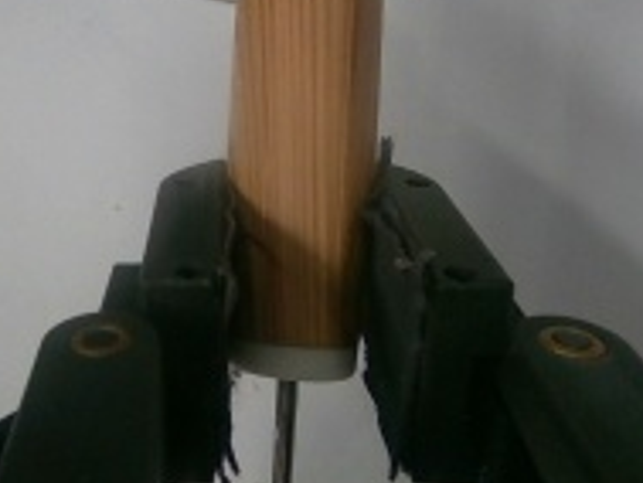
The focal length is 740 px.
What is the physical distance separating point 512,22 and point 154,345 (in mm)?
125

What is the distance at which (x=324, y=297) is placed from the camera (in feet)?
0.315

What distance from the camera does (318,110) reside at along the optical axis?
0.306 ft

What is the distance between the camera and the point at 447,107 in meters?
0.165

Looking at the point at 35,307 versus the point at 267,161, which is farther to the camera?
the point at 35,307

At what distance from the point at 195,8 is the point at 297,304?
0.115 m

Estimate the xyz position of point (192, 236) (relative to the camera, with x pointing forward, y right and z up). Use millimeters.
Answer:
(85, -15, 1)

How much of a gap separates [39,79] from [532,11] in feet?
0.409

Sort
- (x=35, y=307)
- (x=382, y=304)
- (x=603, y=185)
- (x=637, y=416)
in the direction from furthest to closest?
(x=35, y=307) > (x=603, y=185) > (x=382, y=304) > (x=637, y=416)

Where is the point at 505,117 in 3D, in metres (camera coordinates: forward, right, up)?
(0.162, 0.038, 0.027)

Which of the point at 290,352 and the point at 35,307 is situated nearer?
the point at 290,352

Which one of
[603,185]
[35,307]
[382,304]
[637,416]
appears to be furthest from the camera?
[35,307]

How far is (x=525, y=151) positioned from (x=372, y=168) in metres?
0.071

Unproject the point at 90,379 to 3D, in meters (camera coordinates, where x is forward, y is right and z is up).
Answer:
(0.065, -0.021, -0.012)

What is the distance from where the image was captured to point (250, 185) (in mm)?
96

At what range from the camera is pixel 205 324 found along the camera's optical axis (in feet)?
0.252

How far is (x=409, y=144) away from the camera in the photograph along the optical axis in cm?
16.6

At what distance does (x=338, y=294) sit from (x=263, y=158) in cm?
2.0

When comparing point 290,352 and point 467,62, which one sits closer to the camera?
point 290,352

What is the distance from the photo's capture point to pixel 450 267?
0.081 metres

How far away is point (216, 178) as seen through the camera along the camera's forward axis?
10.4 centimetres

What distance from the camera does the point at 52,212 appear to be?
182 mm

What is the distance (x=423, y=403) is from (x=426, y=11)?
11.4cm
